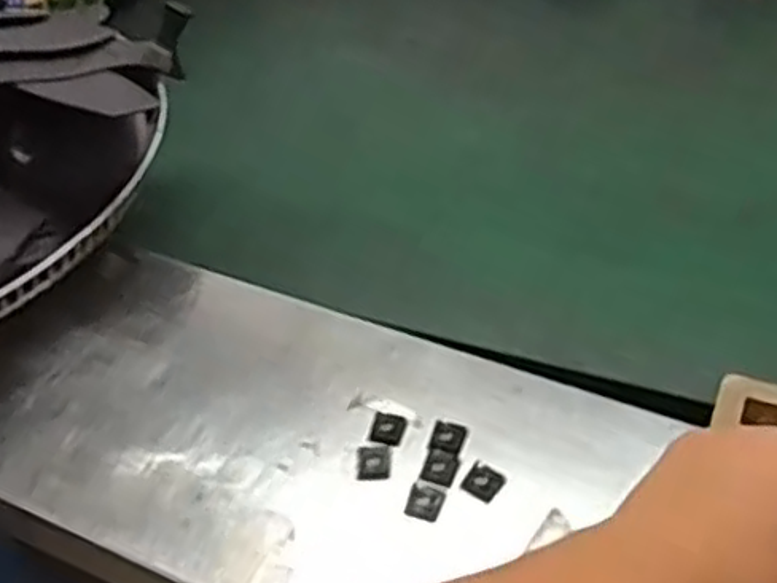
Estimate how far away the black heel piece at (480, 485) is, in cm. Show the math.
Edges: (467, 472), (499, 492)
Physical size ≈ 2.0 cm
Size in the image = √((499 − 467)² + (492 − 472)²) = 38 px
Focal length ≈ 960 px
Distance from the camera = focal length × physical size ÷ size in the image = 960 × 2.0 ÷ 38 = 50.5 cm
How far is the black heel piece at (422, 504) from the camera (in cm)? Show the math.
Edges: (430, 484), (418, 519)
Physical size ≈ 2.0 cm
Size in the image = √((430 − 418)² + (519 − 484)²) = 37 px
Distance from the camera = focal length × physical size ÷ size in the image = 960 × 2.0 ÷ 37 = 51.9 cm
